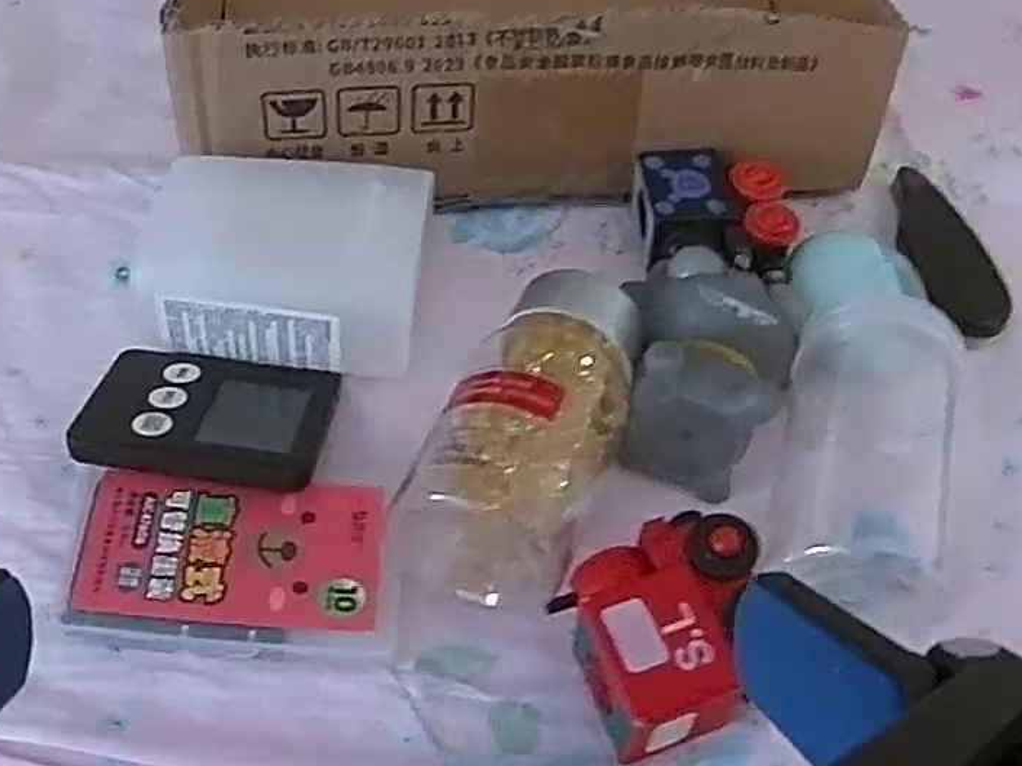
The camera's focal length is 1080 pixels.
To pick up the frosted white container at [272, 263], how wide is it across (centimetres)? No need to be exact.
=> 8 cm
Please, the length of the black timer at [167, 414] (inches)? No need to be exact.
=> 3 in
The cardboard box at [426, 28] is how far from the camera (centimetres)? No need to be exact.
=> 32 cm
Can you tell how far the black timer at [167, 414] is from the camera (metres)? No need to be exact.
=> 0.30 m
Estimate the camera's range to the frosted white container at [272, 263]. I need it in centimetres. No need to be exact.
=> 30 cm
